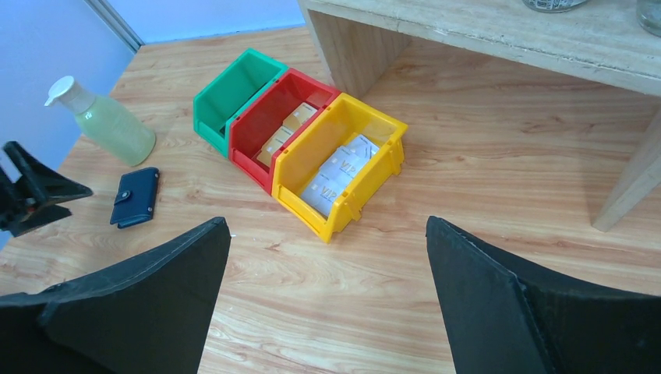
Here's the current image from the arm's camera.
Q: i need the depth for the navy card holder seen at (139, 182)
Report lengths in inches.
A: 24.1 in
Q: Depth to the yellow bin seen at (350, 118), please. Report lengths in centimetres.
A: 50.5 cm
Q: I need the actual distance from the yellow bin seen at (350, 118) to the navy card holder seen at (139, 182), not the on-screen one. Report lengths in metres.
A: 0.408 m
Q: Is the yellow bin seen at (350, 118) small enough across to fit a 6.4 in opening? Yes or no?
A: Yes
